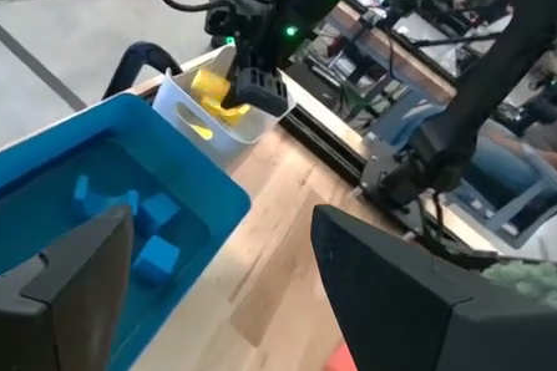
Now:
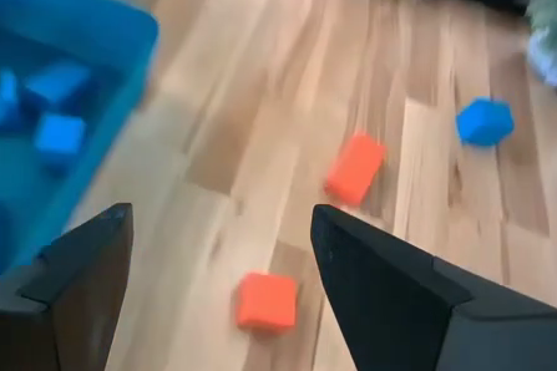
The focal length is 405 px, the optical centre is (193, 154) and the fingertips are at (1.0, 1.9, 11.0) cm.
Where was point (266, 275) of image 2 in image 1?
out of view
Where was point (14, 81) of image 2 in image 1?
[137, 198]
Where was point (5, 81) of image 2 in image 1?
[132, 196]
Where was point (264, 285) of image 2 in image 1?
out of view
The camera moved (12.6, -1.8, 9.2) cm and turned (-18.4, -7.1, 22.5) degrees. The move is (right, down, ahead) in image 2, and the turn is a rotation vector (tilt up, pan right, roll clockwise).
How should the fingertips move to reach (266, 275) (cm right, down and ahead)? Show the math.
In image 1: out of view, so can't triangulate
Depth by eye ≈ 25.7 cm
Right of the camera = (x − centre x) × depth ÷ focal length = (266 − 193) × 25.7 ÷ 405 = 4.6 cm
Down from the camera = (y − centre y) × depth ÷ focal length = (275 − 154) × 25.7 ÷ 405 = 7.7 cm
Offset = (right, down, depth) − fingertips = (4.6, 7.7, 25.7) − (1.0, 1.9, 11.0) = (3.6, 5.8, 14.7) cm
Would closing now pinch that exact spot? no
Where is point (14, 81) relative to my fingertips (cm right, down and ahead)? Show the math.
In image 1: (137, 198)
Lens distortion: small
Corrected for the turn = (137, 198) rotated by (18.4, 7.1, -22.5) degrees = (182, 78)
Parallax in x = 182 − 14 = 168 px
Pixels from centre = 182 − 193 = -11 px
Depth = (focal length × move right − pixels from centre × move ahead) ÷ parallax = (405 × 12.6 − (-11) × 9.2) ÷ 168 = (5103 − (-101.2)) ÷ 168 = 5204.2 ÷ 168 = 31.0 cm
Right of the camera = (x − centre x) × depth ÷ focal length = (14 − 193) × 31.0 ÷ 405 = -13.7 cm
Down from the camera = (y − centre y) × depth ÷ focal length = (81 − 154) × 31.0 ÷ 405 = -5.6 cm
Offset = (right, down, depth) − fingertips = (-13.7, -5.6, 31.0) − (1.0, 1.9, 11.0) = (-14.7, -7.5, 20.0) cm
Would closing now pinch that exact spot? no
